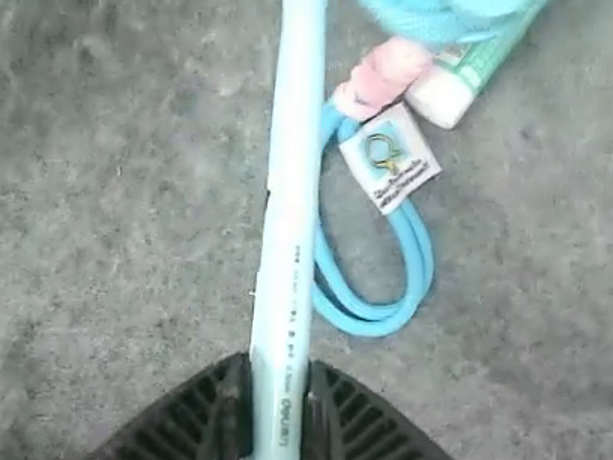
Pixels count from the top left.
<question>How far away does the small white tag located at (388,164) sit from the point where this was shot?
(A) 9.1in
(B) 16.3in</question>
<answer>(A)</answer>
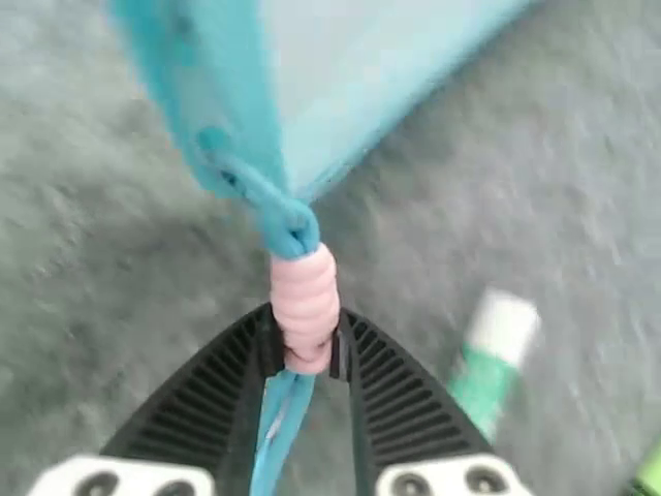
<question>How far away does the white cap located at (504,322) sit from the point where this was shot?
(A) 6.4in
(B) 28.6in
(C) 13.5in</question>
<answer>(A)</answer>
